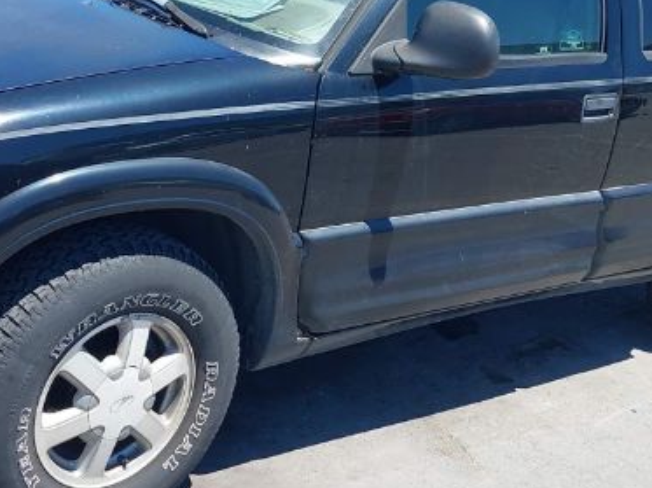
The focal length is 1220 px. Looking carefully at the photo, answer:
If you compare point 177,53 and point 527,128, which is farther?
point 527,128

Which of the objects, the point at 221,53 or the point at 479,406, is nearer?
the point at 221,53

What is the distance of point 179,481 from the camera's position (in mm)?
3531

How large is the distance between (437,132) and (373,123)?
26 cm

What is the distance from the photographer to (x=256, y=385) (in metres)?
4.50

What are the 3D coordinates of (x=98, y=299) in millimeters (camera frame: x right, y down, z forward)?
(-568, 140, 3051)

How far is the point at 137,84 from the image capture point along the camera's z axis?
10.2 feet

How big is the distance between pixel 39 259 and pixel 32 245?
0.04 m

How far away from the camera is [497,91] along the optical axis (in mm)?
3896

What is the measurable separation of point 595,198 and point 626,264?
46 centimetres

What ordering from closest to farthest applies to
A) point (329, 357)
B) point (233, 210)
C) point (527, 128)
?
1. point (233, 210)
2. point (527, 128)
3. point (329, 357)

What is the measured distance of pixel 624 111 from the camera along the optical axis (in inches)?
172

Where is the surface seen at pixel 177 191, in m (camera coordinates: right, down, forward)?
(-0.39, -0.14, 3.16)

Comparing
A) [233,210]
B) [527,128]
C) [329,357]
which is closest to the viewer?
[233,210]

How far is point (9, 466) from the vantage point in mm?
3070

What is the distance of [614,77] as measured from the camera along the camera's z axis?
4.30 meters

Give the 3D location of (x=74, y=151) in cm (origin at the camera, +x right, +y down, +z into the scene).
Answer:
(-61, -22, 294)

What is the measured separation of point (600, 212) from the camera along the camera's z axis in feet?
14.6

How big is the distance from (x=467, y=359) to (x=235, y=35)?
205 cm

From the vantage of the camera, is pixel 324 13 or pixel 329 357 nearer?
pixel 324 13

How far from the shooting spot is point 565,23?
13.8 feet

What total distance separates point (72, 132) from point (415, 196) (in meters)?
1.23

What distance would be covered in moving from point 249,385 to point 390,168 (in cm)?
120
